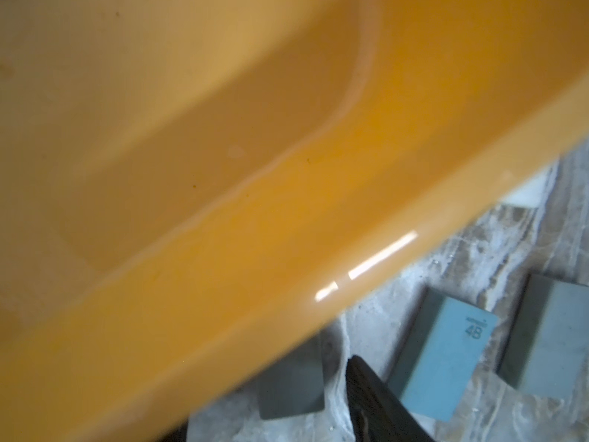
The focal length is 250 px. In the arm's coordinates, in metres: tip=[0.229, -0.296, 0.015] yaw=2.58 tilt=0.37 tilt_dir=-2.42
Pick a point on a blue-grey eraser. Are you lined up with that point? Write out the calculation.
Blue-grey eraser: at (451, 331)
Where the gripper would land: (270, 369)
Offset right in the picture ≈ 0.066 m
Offset up in the picture ≈ 0.015 m
Picture right, in the arm's axes = (cos(yaw), sin(yaw)) = (cos(2.58), sin(2.58)) = (-0.846, 0.533)
Picture up, in the arm's axes = (-sin(yaw), cos(yaw)) = (-0.533, -0.846)
Move = offset right × picture right + offset up × picture up = 0.066 × (-0.846, 0.533) + 0.015 × (-0.533, -0.846) = (-0.064, 0.022) m
Goal = tip + move = (0.229, -0.296) + (-0.064, 0.022) = (0.165, -0.274) m
Length of the move = √((-0.064)² + 0.022²) = 0.068 m
Lined up (within 0.02 m)? 0.068 ≥ 0.02, so no
